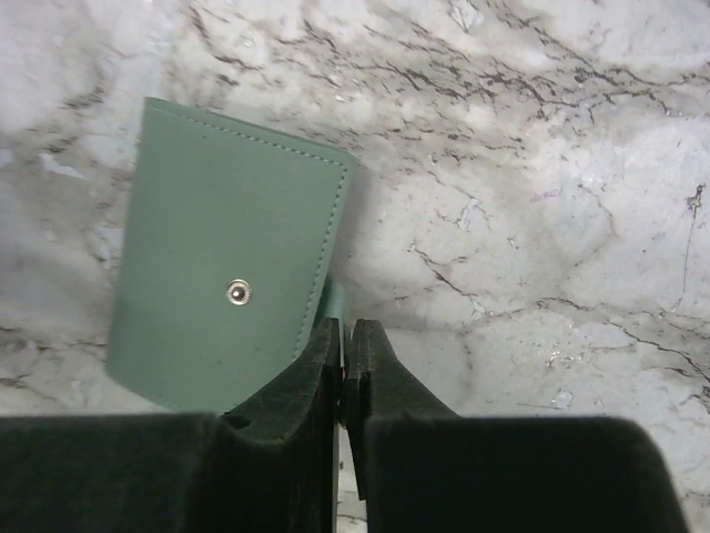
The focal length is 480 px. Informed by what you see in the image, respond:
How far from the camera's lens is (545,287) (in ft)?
0.558

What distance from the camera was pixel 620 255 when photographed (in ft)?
0.539

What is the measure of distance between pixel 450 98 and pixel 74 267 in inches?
6.19

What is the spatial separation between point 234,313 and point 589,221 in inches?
4.97

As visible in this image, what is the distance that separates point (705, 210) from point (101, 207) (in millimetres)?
217

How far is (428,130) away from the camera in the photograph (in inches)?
6.46

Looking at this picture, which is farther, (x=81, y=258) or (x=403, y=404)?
(x=81, y=258)

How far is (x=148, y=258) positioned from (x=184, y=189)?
0.096 ft

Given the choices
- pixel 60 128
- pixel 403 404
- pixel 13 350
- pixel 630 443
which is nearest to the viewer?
pixel 630 443

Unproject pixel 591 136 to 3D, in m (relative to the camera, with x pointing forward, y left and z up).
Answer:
(0.157, -0.079, 0.044)

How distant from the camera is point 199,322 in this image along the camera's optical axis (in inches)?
6.68

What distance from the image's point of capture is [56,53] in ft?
0.577

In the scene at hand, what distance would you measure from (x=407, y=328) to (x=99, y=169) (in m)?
0.130

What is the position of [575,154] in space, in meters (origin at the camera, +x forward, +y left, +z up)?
(0.159, -0.075, 0.038)

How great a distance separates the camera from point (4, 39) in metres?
0.177

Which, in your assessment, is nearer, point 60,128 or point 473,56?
point 473,56

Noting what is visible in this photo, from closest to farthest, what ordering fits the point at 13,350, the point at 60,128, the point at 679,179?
the point at 679,179 < the point at 60,128 < the point at 13,350

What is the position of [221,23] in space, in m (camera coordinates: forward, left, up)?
(0.166, 0.046, 0.083)

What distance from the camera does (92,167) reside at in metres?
0.183

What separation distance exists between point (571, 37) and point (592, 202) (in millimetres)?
54

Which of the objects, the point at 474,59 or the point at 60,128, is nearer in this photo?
the point at 474,59

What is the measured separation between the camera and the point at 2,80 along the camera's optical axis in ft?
0.592

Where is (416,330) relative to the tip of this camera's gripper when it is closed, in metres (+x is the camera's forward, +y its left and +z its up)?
(0.031, -0.024, -0.005)

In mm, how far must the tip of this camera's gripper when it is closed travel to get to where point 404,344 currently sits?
39

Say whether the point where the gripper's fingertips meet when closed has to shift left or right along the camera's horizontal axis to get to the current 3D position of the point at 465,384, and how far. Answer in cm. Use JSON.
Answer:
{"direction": "right", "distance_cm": 4.3}

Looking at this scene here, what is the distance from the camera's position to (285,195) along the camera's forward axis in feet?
0.502

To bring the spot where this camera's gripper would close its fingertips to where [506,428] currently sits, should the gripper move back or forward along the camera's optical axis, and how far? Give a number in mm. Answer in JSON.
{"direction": "back", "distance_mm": 117}
